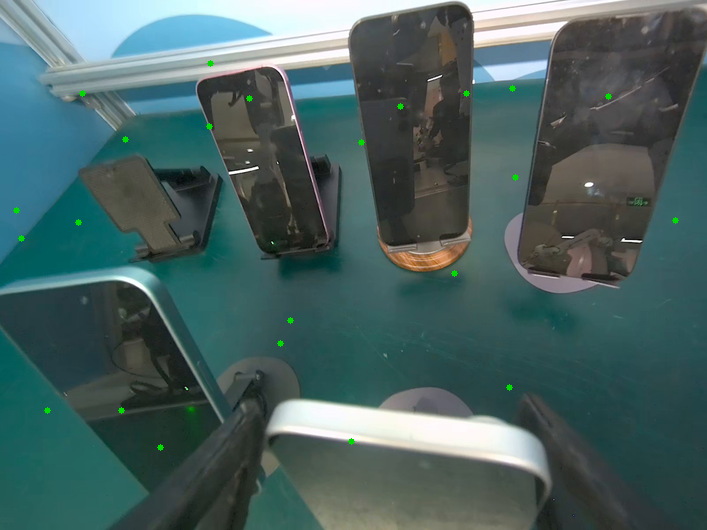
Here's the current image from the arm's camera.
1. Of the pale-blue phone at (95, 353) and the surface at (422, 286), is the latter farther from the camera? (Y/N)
Y.
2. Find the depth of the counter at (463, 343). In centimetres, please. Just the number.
23.2
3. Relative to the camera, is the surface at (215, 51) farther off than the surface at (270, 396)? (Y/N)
Y.
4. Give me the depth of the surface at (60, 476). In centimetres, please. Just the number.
27.3
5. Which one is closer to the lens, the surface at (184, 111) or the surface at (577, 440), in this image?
surface at (577, 440)
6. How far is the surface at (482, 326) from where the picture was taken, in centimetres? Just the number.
23.4
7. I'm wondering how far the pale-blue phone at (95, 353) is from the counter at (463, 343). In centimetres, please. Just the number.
21.8
